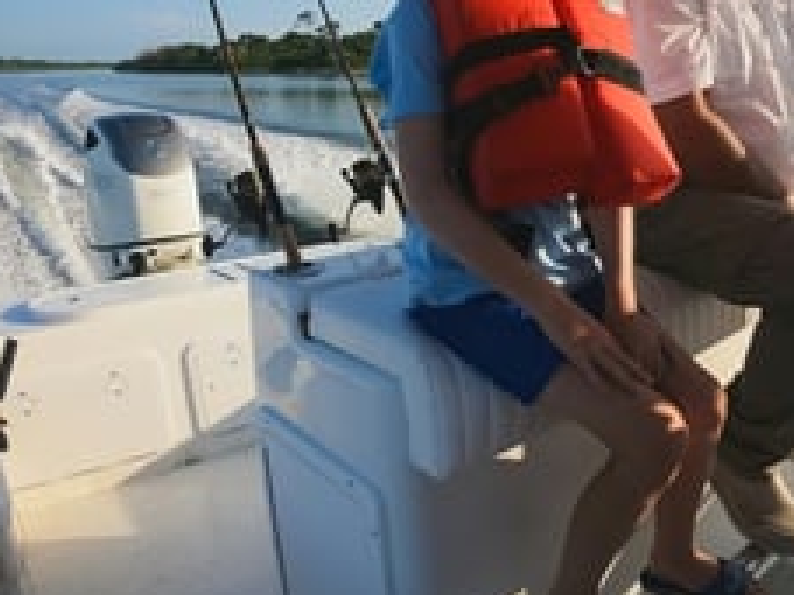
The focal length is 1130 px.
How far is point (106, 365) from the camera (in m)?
2.630
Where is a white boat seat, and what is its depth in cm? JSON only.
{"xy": [452, 383], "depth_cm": 145.9}
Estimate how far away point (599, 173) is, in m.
1.552
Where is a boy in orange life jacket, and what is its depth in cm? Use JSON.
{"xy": [547, 260], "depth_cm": 162.0}
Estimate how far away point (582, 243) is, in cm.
167.6
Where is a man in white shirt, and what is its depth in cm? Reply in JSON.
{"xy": [757, 155], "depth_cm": 182.5}
